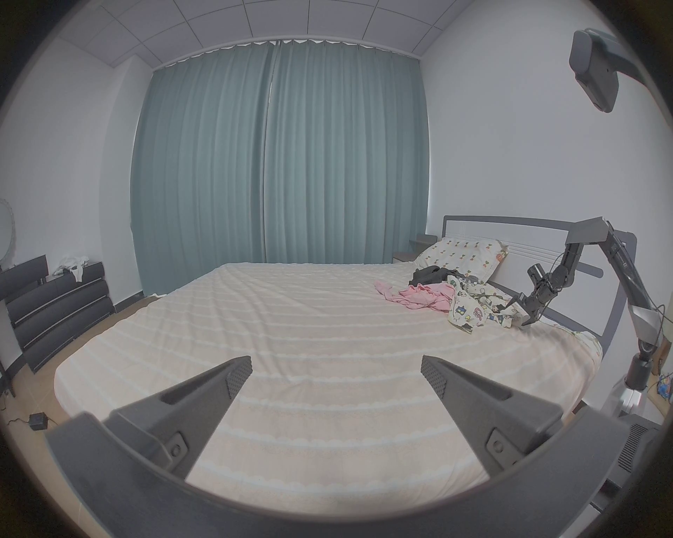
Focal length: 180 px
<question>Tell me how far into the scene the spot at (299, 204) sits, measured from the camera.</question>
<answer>Approximately 1.59 meters</answer>
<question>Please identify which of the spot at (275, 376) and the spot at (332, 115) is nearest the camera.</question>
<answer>The spot at (275, 376)</answer>
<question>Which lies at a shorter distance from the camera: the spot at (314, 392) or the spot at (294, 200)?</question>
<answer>The spot at (314, 392)</answer>
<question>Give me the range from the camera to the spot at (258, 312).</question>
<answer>Approximately 0.67 meters</answer>
